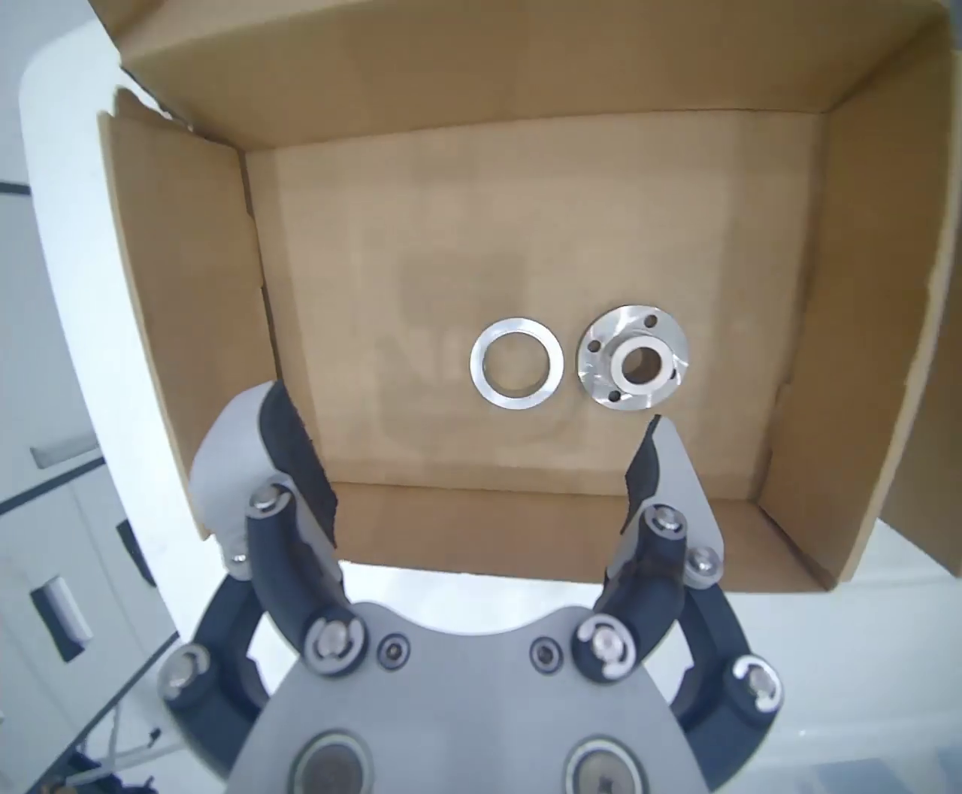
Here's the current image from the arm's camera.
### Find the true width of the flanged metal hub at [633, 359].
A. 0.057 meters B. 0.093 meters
A

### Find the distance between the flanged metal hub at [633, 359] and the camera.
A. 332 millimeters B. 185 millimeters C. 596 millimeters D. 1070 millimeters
B

